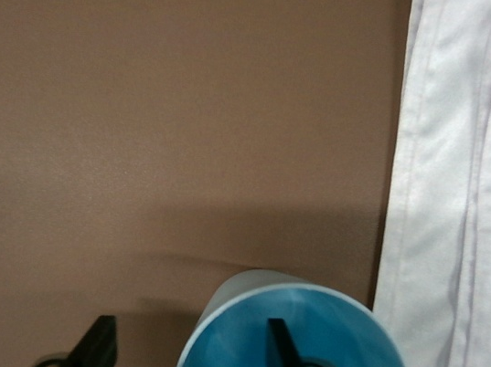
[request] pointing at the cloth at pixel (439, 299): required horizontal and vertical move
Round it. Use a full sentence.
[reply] Depth aside, aligning with the cloth needs a move of 0.13 metres to the right and 0.01 metres up.
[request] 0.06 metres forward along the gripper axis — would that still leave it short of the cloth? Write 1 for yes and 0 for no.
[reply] 0
